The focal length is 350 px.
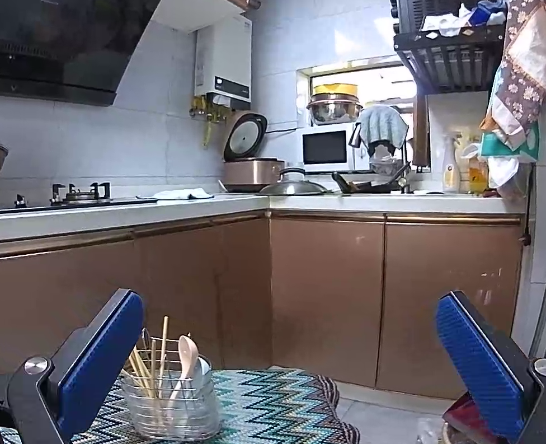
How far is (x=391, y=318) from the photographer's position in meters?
1.103

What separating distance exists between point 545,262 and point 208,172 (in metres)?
1.597

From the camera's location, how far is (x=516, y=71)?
0.589 meters

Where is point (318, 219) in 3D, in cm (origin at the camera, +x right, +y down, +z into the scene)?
(15.9, -0.9, 121.8)

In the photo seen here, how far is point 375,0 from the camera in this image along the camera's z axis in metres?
1.531

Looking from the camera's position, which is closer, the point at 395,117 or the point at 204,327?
the point at 204,327

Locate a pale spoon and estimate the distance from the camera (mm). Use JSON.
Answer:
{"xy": [186, 357], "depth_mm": 475}

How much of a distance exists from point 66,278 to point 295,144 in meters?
1.438

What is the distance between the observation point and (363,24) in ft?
5.218

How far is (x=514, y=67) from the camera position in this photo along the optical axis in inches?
23.19

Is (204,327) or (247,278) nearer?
(204,327)

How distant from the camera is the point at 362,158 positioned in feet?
5.278

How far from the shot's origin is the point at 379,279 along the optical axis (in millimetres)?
1116

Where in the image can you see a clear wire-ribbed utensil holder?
(174, 403)

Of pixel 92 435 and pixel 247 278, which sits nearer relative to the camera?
pixel 92 435

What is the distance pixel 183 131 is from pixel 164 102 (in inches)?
7.27

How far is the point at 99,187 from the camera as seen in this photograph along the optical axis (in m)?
1.064

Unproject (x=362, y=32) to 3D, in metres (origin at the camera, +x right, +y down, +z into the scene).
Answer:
(0.473, -1.006, 1.601)

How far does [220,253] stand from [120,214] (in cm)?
40.4
